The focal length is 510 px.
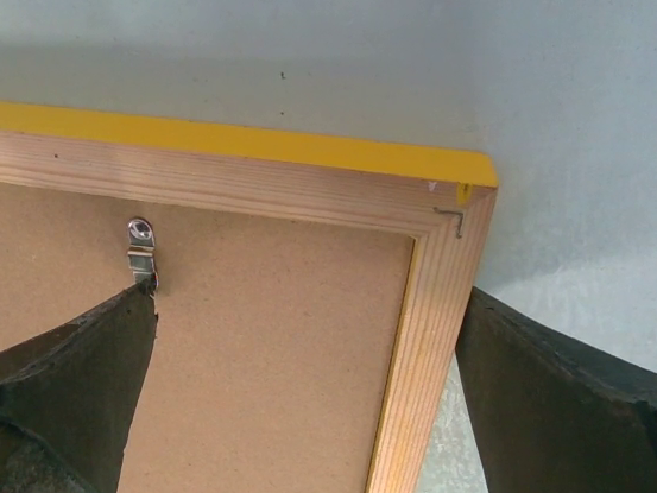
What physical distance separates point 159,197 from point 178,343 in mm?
57

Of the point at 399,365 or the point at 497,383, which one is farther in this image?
the point at 399,365

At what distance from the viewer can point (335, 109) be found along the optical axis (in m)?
0.13

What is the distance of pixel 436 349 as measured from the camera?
136mm

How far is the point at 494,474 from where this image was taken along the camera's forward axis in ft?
0.39

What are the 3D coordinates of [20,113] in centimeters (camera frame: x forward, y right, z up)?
(12.8, -8.0, 3.5)

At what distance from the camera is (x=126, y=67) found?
0.13m

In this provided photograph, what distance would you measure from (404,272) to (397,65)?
0.05 metres

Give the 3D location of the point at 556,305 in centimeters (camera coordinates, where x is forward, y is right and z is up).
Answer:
(15.2, 6.6, -1.7)

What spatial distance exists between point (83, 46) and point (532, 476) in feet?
0.47

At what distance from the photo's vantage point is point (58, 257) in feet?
0.48

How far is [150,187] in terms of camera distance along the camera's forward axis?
12.1 cm

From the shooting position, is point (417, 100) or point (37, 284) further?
point (37, 284)

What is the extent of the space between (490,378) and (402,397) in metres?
0.03

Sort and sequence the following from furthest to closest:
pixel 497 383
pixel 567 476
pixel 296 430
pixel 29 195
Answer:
pixel 296 430
pixel 29 195
pixel 497 383
pixel 567 476

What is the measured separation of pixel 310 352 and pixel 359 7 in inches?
3.74

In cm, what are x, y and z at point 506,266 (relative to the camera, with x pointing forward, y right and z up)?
(14.7, 5.0, -0.6)

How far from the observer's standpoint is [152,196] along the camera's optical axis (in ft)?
0.40

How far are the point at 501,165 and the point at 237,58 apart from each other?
0.07 meters

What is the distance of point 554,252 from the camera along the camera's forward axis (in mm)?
143

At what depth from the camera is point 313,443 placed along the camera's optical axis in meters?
0.18

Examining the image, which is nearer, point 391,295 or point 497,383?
point 497,383

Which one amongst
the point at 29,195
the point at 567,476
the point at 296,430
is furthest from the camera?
the point at 296,430
